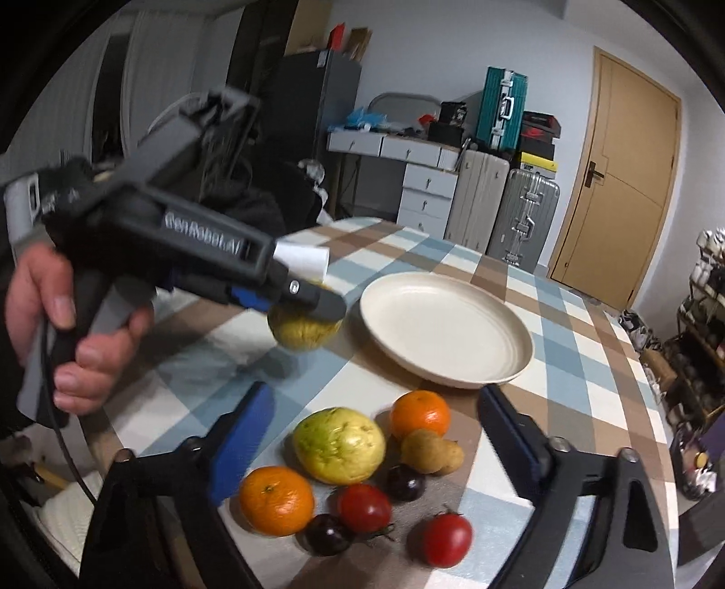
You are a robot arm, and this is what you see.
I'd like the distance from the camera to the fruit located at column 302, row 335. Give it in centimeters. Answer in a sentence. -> The camera is separated from the fruit located at column 302, row 335 by 16.3 cm.
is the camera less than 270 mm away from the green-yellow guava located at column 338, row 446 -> Yes.
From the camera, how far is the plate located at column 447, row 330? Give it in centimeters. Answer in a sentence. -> Measured from the camera, the plate located at column 447, row 330 is 29.1 cm away.
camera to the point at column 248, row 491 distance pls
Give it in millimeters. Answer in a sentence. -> Relative to the camera, the point at column 248, row 491 sits at a depth of 104 mm.
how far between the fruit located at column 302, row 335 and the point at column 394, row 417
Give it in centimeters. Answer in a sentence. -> distance from the fruit located at column 302, row 335 to the point at column 394, row 417 is roughly 7.7 cm
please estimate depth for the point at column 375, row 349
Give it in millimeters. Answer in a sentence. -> The point at column 375, row 349 is at a depth of 254 mm.
